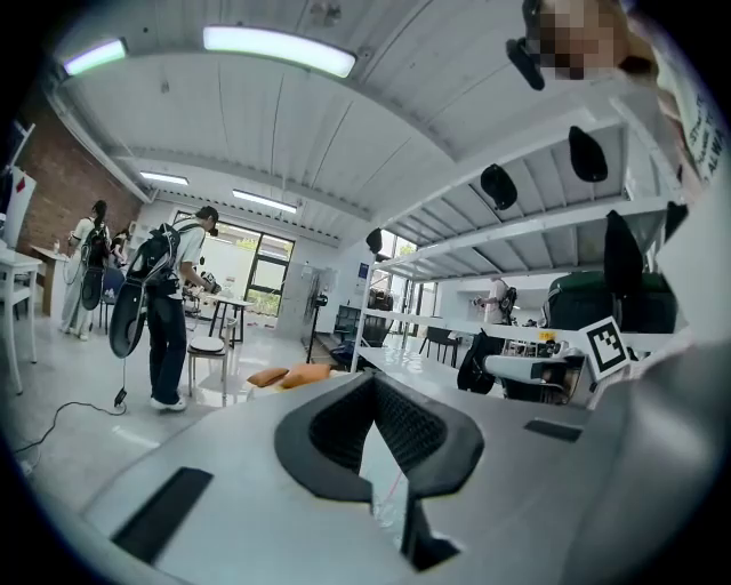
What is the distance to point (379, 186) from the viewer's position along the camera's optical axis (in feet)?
8.08

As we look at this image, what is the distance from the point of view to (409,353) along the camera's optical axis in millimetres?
1611

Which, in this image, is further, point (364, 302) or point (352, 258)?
point (352, 258)

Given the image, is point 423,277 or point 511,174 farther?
point 423,277

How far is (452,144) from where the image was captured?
144.8 cm

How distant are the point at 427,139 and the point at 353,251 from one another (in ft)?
12.81

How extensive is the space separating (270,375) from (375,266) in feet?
4.34

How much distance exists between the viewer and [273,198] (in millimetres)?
3042

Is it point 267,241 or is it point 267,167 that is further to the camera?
point 267,241

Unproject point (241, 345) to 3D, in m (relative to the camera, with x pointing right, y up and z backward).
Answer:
(-2.198, -0.959, -2.548)

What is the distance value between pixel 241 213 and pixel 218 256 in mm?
1267

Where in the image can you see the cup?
(385, 506)

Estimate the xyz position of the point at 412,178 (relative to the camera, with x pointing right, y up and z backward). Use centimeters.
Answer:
(64.0, 158.6, -214.6)

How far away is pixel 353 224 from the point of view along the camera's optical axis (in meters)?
3.92

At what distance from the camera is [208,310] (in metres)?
3.18

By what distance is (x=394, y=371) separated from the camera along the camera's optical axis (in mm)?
1046

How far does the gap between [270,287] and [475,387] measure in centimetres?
471.4

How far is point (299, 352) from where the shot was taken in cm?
296.6
